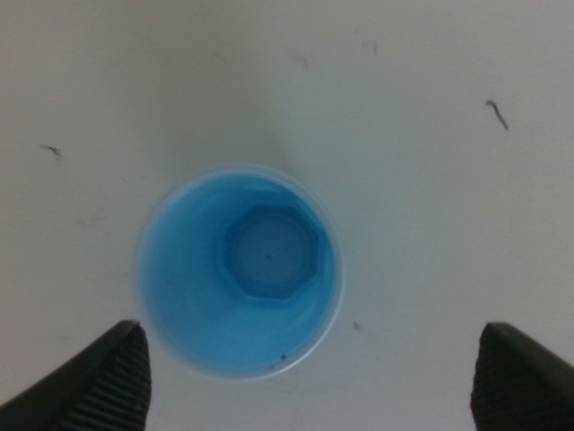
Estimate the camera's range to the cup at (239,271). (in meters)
The cup at (239,271) appears at a camera distance of 0.263 m.

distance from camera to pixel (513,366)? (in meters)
From the viewpoint of this photo, pixel (513,366) is 0.100 m away.

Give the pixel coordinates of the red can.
I can't tell, because I don't see any red can.

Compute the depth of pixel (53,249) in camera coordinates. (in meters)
In camera coordinates, pixel (53,249) has a depth of 0.280 m.

